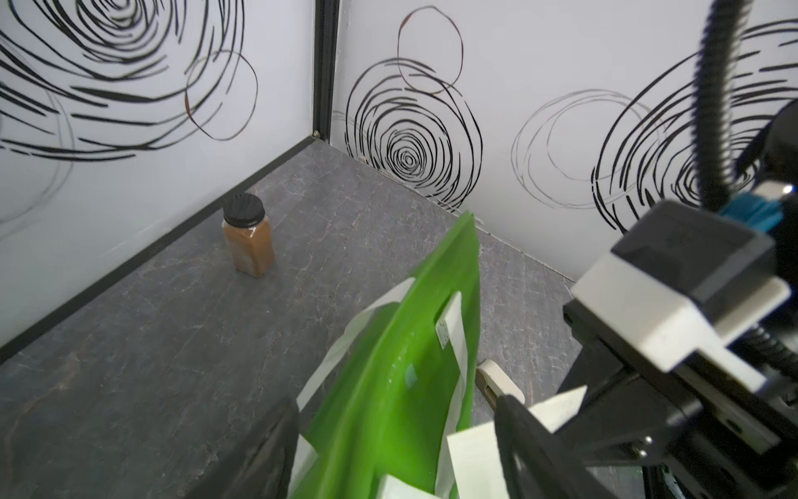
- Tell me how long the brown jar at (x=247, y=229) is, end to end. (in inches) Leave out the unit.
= 4.3
